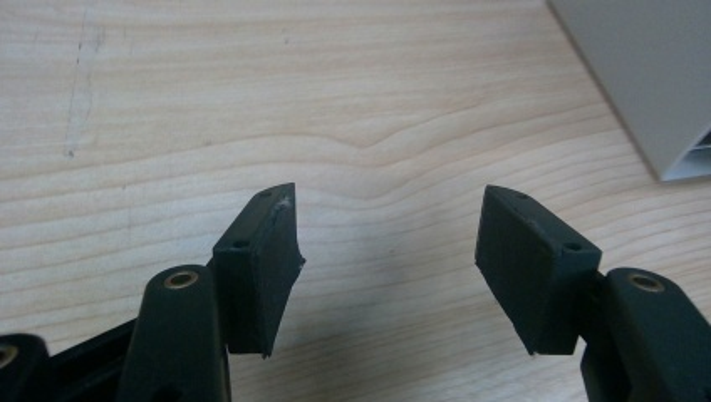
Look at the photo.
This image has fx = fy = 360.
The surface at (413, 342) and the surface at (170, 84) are fifteen centimetres apart.
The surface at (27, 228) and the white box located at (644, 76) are twenty-five centimetres apart.
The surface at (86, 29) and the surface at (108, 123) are six centimetres apart.
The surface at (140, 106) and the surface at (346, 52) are ten centimetres apart.
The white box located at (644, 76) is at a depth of fifteen centimetres.
